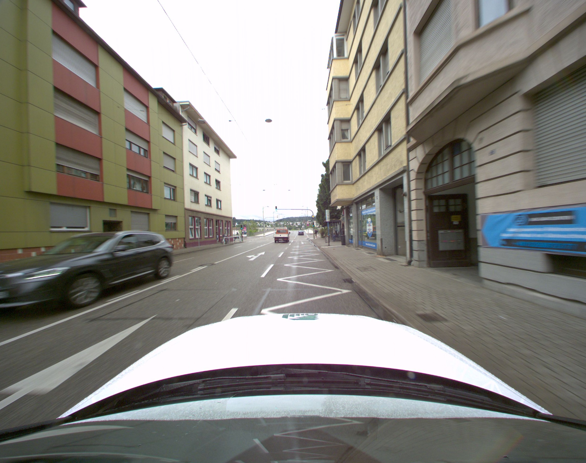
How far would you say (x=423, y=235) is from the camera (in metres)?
7.77

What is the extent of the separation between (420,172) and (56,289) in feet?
34.1

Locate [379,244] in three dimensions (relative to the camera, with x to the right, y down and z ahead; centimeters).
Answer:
(431, 72, 1145)

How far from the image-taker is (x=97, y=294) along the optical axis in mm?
5121

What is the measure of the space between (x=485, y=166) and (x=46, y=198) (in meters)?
18.0

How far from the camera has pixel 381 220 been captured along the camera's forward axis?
11.3 meters

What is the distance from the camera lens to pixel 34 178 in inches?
409

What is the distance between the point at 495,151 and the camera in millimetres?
4526

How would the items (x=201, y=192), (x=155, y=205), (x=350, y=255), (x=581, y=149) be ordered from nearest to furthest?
(x=581, y=149), (x=350, y=255), (x=155, y=205), (x=201, y=192)

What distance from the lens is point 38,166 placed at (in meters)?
10.6

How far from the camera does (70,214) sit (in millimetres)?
12401

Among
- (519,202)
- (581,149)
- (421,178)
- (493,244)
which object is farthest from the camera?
(421,178)

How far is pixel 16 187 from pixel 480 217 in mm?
17642

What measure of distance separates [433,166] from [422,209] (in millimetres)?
1473

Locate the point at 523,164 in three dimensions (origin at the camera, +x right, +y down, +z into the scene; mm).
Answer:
(4224, -1207, 4097)

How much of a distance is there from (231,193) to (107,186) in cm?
2752

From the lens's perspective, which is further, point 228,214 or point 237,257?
point 228,214

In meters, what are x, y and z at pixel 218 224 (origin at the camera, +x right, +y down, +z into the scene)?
(-12.41, -0.86, 34.72)

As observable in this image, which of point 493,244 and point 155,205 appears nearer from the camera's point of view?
point 493,244

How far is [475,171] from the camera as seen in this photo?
16.5 ft

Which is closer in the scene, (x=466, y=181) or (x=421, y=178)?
(x=466, y=181)

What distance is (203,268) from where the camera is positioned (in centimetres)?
938

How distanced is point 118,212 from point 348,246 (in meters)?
17.3
